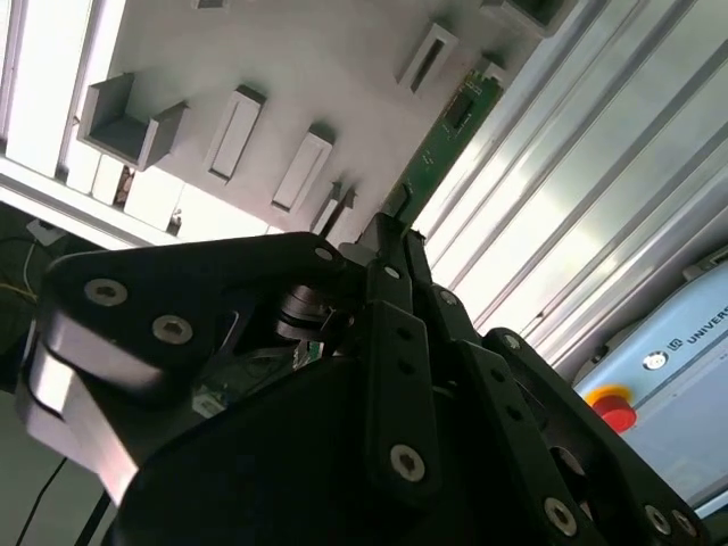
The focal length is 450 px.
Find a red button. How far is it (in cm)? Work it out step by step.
Pixel: (612, 408)
Opposite edges: (603, 398), (630, 426)
Size in pixels = sqrt((630 - 603)**2 + (426 - 398)**2) = 39 px
Real size ~ 2.7 cm
Distance from the camera = focal length * real size / size in pixels = 450 * 2.7 / 39 = 31.2 cm
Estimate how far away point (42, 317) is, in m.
0.069
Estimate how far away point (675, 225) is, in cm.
31.3
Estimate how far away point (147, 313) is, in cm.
7.3
